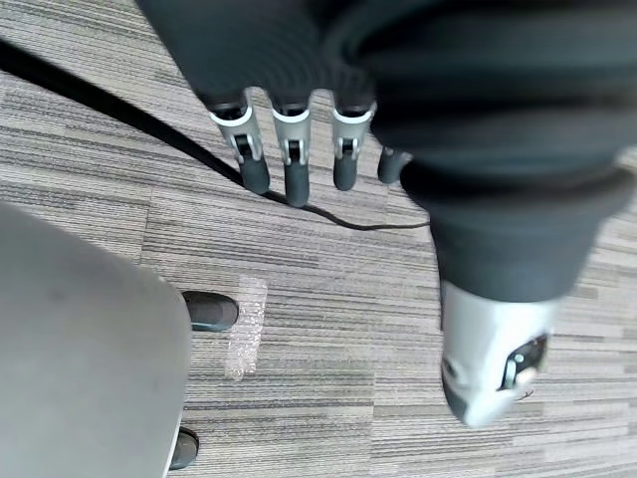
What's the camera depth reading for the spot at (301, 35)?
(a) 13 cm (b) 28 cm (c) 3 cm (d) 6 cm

d

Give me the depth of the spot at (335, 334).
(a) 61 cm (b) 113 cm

a

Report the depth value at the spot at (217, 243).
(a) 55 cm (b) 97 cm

a

